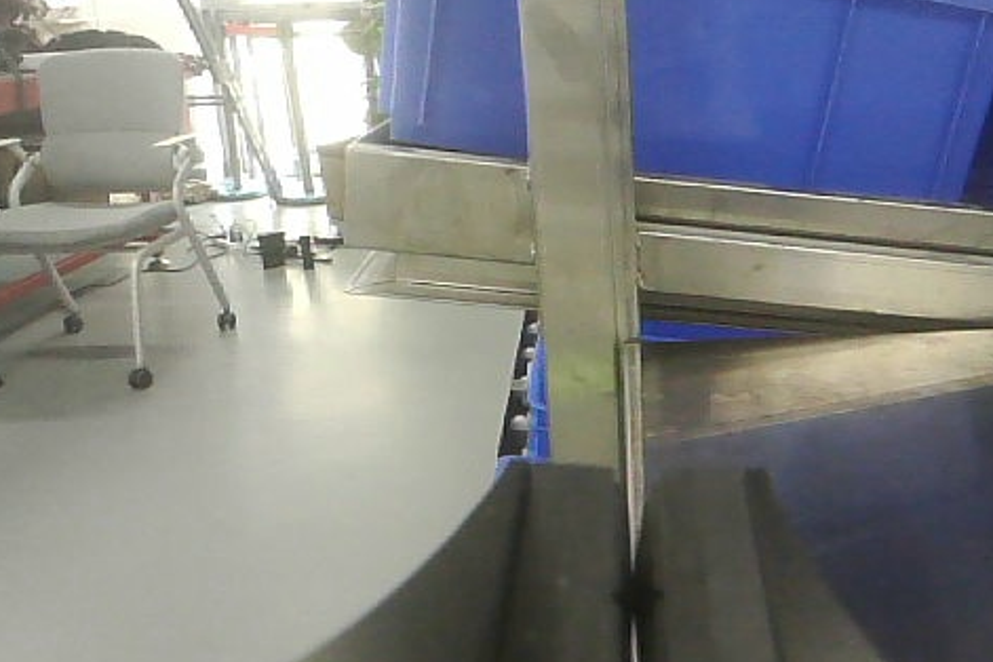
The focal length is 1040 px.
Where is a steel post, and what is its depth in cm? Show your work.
Location: (578, 146)
Edges: (529, 192), (632, 185)
Size in pixels = sqrt((632 - 529)**2 + (192 - 185)**2) = 103 px
Physical size ~ 6.3 cm
Distance = focal length * physical size / size in pixels = 1040 * 6.3 / 103 = 63.6 cm
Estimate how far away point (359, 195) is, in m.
0.68
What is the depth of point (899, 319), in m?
0.69
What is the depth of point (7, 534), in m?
1.77
